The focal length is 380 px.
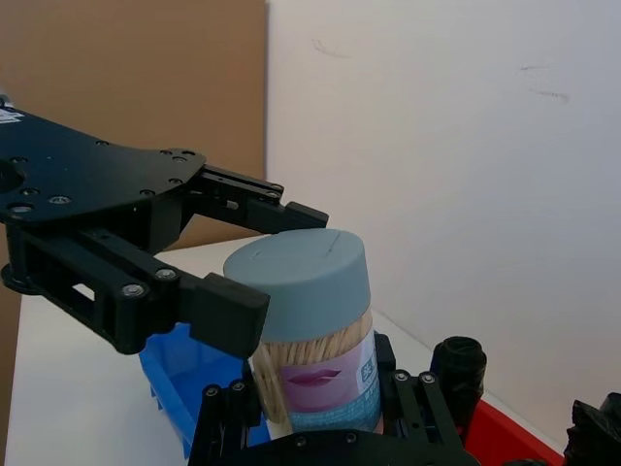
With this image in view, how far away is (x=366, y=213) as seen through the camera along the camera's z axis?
2.076 ft

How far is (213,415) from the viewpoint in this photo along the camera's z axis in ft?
0.435

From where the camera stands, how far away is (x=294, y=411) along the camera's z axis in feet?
0.400

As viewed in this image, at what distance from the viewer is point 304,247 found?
0.129 m

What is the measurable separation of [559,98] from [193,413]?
506mm

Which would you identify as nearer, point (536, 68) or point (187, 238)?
point (536, 68)

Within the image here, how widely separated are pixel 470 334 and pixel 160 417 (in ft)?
1.289

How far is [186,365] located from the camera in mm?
480

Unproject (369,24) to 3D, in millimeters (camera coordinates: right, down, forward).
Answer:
(88, -303, 551)

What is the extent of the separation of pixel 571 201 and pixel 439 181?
0.525 feet

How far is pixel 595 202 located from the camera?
35.2cm

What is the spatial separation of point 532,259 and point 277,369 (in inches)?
15.27

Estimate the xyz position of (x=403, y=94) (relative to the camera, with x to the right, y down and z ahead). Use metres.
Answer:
(0.129, -0.190, 0.522)

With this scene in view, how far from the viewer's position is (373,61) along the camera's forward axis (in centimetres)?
55.9

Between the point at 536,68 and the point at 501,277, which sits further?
the point at 501,277

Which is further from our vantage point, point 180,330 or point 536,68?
point 180,330

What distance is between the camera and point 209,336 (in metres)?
0.101
